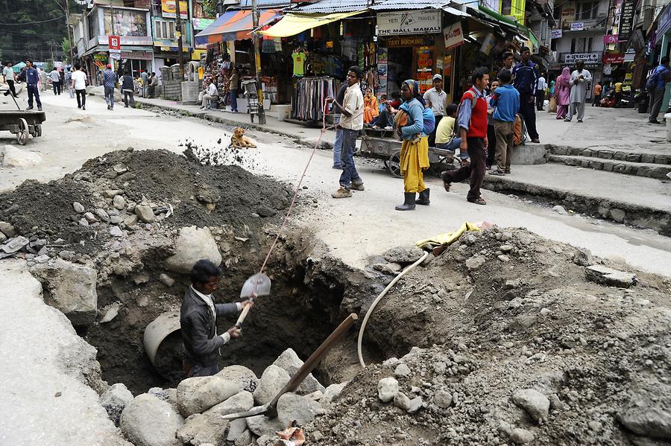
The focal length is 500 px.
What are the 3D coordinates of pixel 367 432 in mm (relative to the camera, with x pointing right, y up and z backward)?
(165, -1067, -2516)

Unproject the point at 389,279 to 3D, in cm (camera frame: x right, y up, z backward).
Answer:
(52, -55, -479)

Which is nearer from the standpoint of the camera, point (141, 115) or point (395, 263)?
point (395, 263)

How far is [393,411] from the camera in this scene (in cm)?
259

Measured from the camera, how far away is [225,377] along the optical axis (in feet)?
12.4

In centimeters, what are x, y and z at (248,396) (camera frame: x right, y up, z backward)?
(-57, -114, -326)

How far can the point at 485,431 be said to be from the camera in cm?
232

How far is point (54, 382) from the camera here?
10.1ft

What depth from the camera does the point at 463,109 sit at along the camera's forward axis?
691cm

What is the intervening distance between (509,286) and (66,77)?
139 feet

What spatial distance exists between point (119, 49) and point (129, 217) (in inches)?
1328

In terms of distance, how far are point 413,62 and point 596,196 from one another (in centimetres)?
857

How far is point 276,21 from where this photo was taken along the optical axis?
16688 mm

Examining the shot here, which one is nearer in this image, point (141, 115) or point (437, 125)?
point (437, 125)

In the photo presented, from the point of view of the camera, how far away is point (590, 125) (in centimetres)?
1494

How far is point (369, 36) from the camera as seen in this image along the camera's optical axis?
14.7 metres

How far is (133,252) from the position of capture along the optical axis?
536 cm

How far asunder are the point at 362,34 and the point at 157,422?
1376cm

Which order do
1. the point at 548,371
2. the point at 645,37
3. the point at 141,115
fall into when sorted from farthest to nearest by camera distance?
the point at 645,37 → the point at 141,115 → the point at 548,371

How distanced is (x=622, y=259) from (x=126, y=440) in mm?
4434

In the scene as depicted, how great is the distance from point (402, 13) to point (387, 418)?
12.8 meters

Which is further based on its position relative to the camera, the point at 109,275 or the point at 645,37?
the point at 645,37

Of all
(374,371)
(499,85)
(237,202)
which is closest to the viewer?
(374,371)
